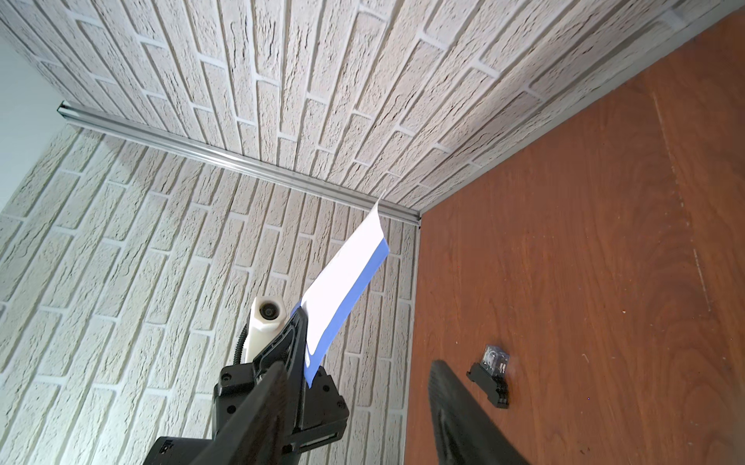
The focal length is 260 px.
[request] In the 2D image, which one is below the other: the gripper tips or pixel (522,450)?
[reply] Pixel (522,450).
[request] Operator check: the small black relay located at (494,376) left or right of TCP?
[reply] Right.
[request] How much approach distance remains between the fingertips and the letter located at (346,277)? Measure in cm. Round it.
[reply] Roughly 7 cm.
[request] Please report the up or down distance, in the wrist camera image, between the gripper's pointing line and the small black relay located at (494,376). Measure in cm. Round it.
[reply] 28 cm down.
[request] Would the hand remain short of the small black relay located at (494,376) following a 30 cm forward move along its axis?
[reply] No.
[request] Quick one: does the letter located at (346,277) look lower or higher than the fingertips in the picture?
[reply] Higher.
